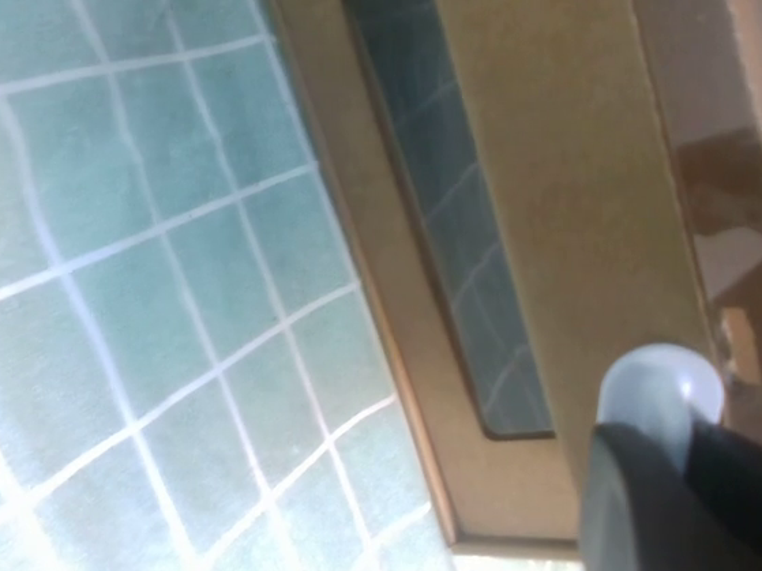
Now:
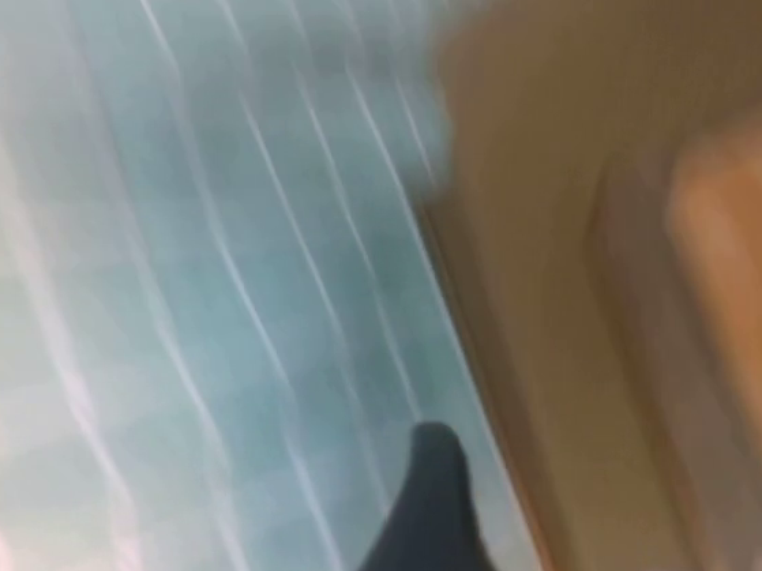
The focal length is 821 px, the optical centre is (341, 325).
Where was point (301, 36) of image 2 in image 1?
out of view
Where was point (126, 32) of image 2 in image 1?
out of view
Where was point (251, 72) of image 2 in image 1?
out of view
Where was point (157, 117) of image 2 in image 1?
out of view
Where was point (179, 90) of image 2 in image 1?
out of view
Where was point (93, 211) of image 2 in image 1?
out of view
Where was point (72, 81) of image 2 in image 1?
out of view
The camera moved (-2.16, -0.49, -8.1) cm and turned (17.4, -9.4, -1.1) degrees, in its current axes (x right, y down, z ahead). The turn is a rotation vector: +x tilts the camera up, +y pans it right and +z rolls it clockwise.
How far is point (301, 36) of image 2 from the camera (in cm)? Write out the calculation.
Same point in image 1: out of view, so can't triangulate
Depth ≈ 39.1 cm
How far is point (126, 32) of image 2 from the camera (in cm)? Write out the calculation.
Same point in image 1: out of view, so can't triangulate
Depth ≈ 31.2 cm
